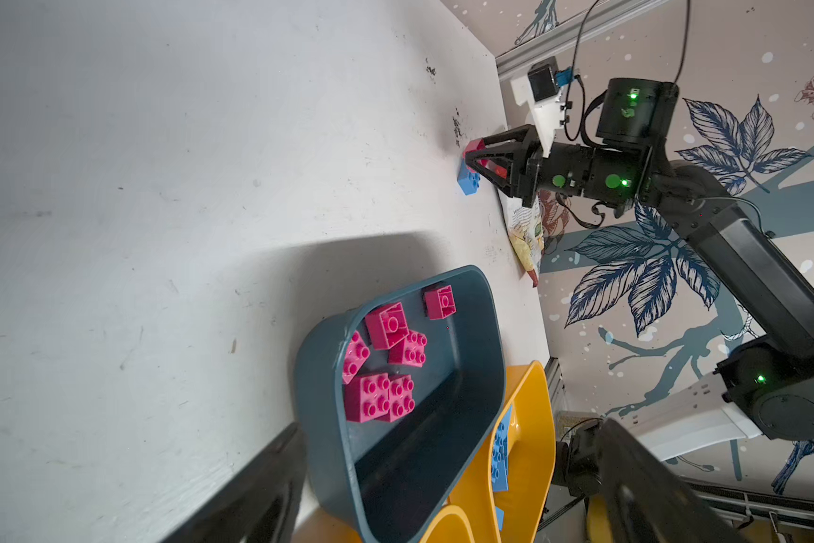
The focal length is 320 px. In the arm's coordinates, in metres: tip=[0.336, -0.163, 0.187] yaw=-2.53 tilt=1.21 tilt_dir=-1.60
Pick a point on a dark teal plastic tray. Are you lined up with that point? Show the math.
Dark teal plastic tray: pixel (385, 470)
Going straight down, the gripper lands at: (188, 416)
Error right in the image ≈ 0.160 m
Error up in the image ≈ -0.051 m
Image right, in the arm's axes = (cos(yaw), sin(yaw)) = (cos(-2.53), sin(-2.53)) = (-0.819, -0.574)
Image up, in the arm's axes = (-sin(yaw), cos(yaw)) = (0.574, -0.819)
Move = error right × image right + error up × image up = 0.160 × (-0.819, -0.574) + (-0.051) × (0.574, -0.819) = (-0.160, -0.050) m
New position = tip + move = (0.336, -0.163) + (-0.160, -0.050) = (0.176, -0.213) m
Length of the move = √((-0.160)² + (-0.050)²) = 0.168 m
Lined up (within 0.02 m)? 0.168 ≥ 0.02, so no
